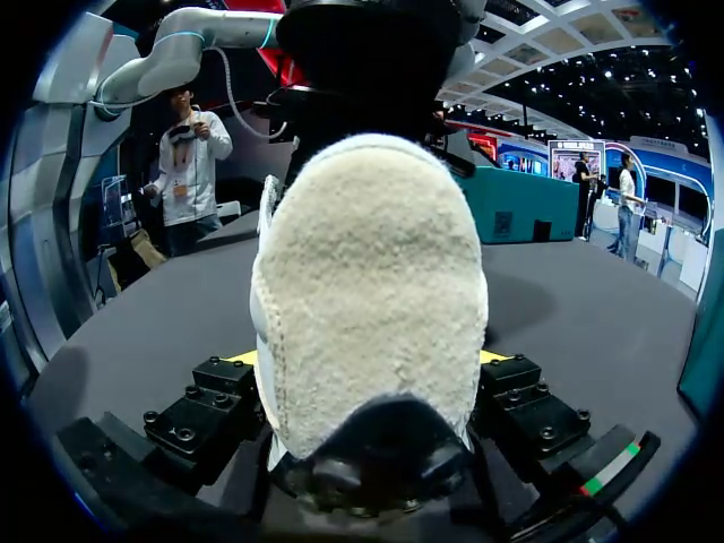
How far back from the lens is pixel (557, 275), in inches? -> It's 10.2 in away.
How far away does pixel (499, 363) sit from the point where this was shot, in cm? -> Somewhere near 7.5 cm.
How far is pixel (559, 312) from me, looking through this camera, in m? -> It's roughly 0.179 m from the lens.
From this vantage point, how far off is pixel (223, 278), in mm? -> Close to 283 mm.
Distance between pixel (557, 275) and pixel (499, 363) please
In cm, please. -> approx 28.7 cm
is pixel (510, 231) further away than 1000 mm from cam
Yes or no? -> No.
